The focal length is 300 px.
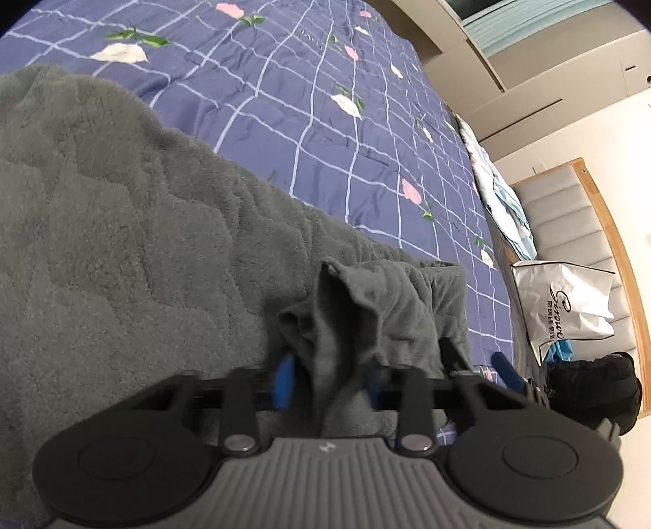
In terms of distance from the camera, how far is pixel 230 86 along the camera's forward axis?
223 millimetres

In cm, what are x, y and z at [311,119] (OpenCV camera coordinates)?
(-1.8, -17.5, 29.2)

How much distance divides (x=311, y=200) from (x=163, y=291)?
0.504 feet

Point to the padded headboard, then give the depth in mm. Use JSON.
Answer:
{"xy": [570, 228], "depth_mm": 1221}

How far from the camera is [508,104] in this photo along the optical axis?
147.4cm

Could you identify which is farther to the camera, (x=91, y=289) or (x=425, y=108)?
(x=425, y=108)

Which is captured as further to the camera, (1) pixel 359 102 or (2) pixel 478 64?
(2) pixel 478 64

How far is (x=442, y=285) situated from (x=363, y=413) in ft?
0.470

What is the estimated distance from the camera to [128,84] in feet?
0.487

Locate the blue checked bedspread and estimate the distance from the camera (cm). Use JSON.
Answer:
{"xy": [309, 94], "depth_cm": 30.7}

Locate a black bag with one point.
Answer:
(594, 391)

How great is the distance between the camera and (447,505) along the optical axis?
40 mm

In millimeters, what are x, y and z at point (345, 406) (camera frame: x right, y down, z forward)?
(8, 60, 138)

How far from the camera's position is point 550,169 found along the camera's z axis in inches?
53.24

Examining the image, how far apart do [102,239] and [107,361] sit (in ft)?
0.179

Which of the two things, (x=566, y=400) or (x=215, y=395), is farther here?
(x=566, y=400)

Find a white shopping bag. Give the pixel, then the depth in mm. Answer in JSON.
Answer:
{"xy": [566, 301], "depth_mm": 668}

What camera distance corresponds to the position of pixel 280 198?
0.177 metres

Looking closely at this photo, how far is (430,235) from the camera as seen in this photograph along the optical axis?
0.347m

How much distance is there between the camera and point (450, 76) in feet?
4.523

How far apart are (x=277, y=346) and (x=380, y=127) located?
35.2cm
